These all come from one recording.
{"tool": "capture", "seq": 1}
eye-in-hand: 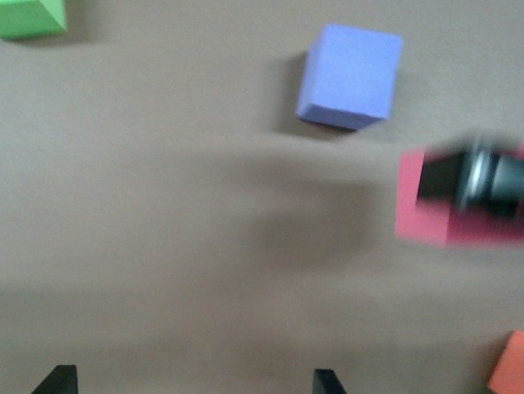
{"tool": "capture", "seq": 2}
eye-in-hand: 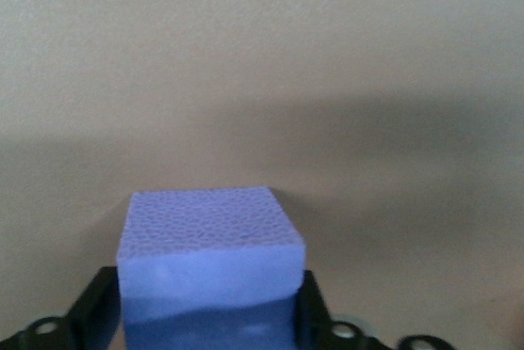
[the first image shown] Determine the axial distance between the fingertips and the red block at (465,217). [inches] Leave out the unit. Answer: 1.5
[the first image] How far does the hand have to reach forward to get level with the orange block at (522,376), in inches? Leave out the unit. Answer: 7.3
